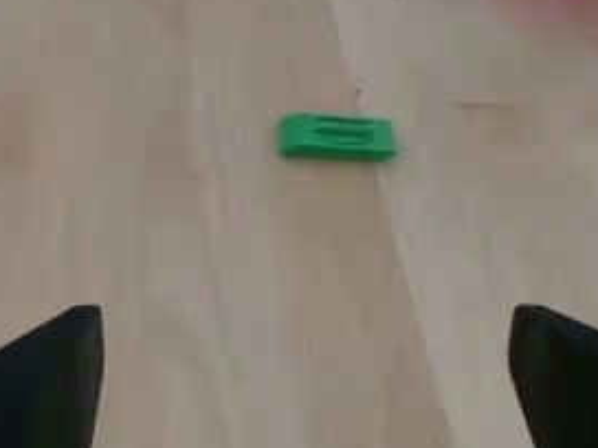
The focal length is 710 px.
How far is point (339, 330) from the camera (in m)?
0.245
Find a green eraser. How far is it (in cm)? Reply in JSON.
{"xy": [328, 137], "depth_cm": 29.4}
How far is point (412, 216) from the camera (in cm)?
28.0
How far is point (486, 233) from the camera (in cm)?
27.8
